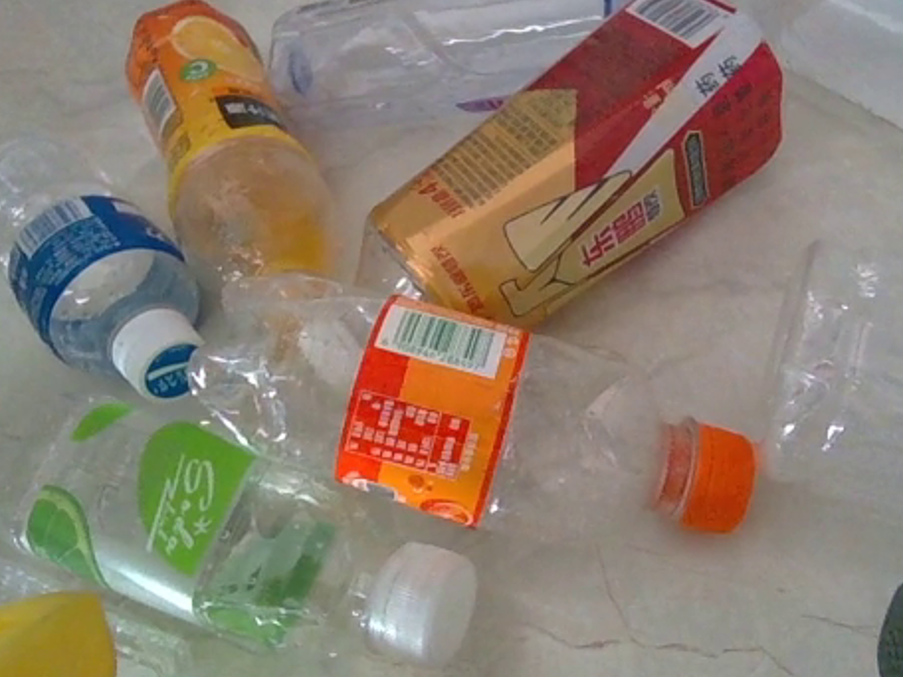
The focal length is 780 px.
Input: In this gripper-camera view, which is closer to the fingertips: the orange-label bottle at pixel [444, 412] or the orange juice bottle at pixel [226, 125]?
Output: The orange-label bottle.
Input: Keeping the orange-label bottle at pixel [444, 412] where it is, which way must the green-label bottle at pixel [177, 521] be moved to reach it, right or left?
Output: Right.
